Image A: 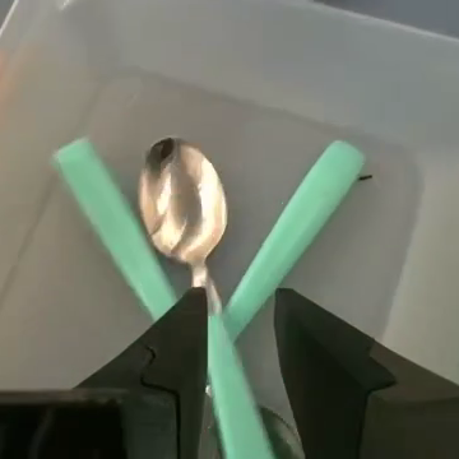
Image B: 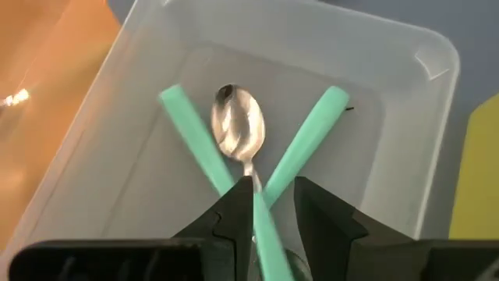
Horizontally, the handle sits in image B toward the right.
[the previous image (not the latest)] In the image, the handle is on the right.
